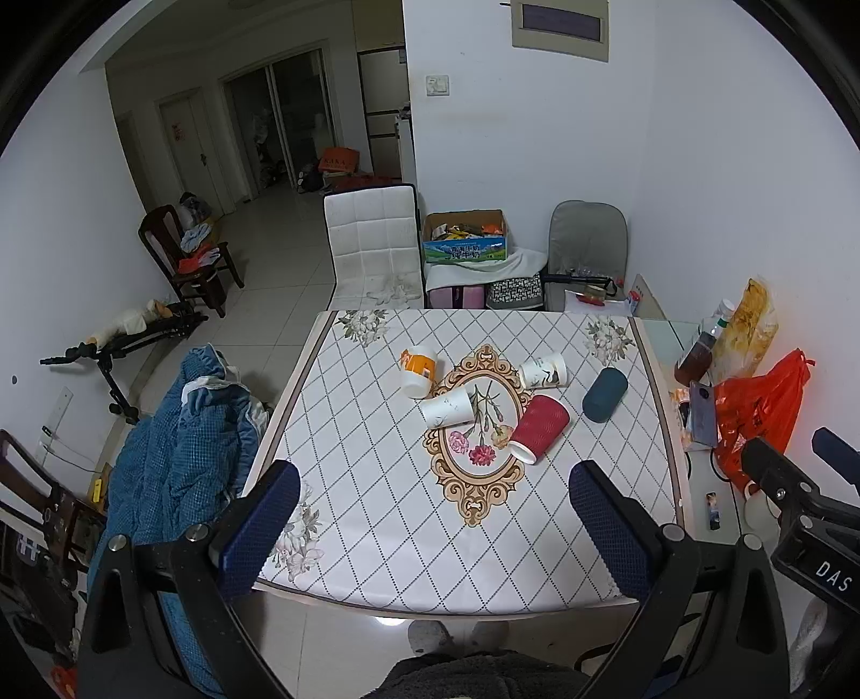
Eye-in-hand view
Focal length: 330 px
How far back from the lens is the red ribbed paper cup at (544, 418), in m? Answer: 0.524 meters or so.
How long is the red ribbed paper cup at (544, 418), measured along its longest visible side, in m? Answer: close to 0.119 meters
